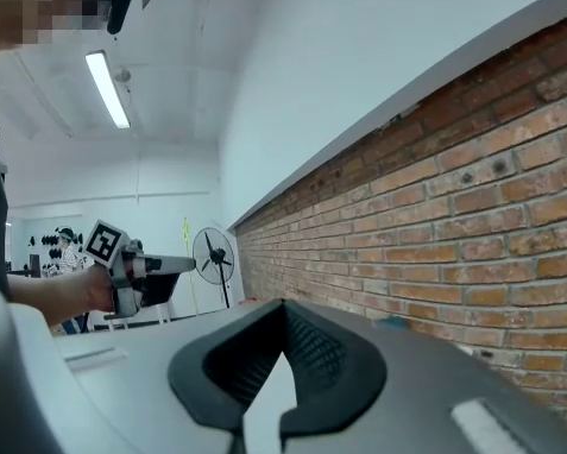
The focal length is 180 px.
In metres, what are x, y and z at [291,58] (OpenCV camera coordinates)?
(0.040, -0.810, 0.658)

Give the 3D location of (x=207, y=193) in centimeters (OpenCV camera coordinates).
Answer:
(-132.0, -57.8, 292.6)

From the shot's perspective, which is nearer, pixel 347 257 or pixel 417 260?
pixel 417 260

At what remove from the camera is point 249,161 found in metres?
1.386

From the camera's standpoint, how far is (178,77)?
154.4 centimetres

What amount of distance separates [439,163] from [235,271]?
2918 mm

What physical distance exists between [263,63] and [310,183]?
93.7cm

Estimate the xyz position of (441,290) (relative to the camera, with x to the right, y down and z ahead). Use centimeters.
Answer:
(43.4, 18.3, 38.8)

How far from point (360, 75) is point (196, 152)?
10.655ft

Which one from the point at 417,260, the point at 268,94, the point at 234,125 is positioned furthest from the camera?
the point at 234,125

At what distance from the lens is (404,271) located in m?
0.495

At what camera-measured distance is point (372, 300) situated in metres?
0.615

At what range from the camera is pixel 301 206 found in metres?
1.006

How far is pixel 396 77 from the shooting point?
0.971 ft

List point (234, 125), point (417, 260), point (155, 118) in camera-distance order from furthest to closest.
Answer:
point (155, 118)
point (234, 125)
point (417, 260)

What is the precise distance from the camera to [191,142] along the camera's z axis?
2.896 metres

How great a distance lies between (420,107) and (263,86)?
101.6cm

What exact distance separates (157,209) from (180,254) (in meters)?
0.833

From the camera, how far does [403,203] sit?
0.479m

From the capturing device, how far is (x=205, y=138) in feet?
9.478

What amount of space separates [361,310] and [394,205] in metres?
0.441

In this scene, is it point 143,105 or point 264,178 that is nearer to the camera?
point 264,178

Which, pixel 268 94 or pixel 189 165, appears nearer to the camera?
pixel 268 94
